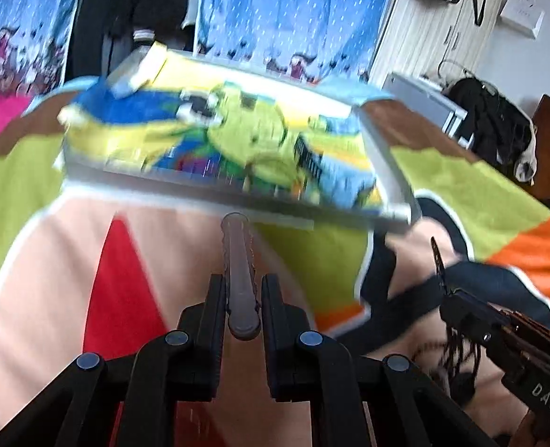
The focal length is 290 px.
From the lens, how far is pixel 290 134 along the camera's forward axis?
1.158 feet

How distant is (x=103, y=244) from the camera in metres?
0.192

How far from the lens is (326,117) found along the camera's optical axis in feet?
1.377

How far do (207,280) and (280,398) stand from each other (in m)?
0.161

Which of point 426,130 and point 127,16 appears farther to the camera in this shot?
point 127,16

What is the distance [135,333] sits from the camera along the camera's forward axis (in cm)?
18.4

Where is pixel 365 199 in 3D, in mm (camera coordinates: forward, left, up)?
(273, -89, 23)

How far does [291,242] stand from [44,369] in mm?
226

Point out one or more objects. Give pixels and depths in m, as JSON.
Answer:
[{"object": "shallow grey box", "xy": [238, 195], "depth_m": 0.221}, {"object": "patchwork blanket", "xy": [50, 291], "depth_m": 0.156}]

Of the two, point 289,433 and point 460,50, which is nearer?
point 289,433

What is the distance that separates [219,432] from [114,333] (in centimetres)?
11.0

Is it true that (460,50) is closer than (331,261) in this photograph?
No

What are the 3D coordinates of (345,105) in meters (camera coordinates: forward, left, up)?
(0.433, -0.119, 0.189)

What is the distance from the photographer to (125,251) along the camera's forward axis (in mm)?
199

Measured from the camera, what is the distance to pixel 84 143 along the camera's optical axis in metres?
0.193

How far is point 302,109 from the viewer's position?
40.9 centimetres

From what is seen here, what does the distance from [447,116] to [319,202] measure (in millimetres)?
814

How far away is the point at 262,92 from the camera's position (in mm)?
398
